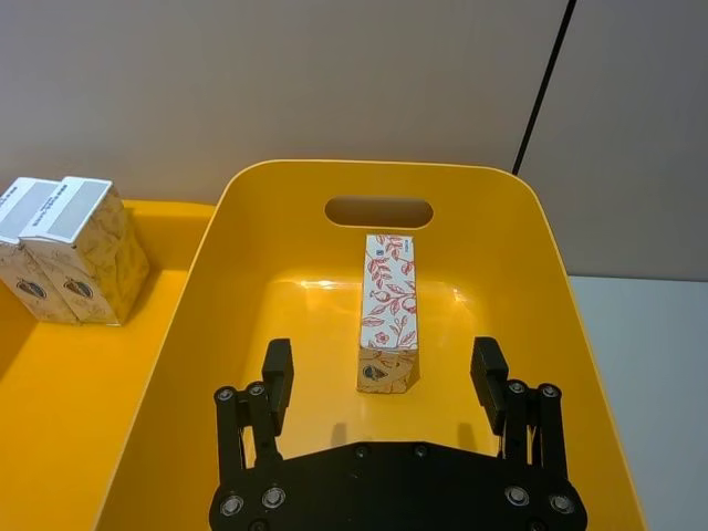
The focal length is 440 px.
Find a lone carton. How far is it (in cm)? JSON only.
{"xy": [389, 309], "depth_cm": 28.3}
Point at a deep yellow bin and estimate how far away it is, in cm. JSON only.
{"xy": [487, 243], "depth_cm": 33.1}
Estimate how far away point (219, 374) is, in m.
0.272
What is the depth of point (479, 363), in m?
0.161
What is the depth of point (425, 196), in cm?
31.4
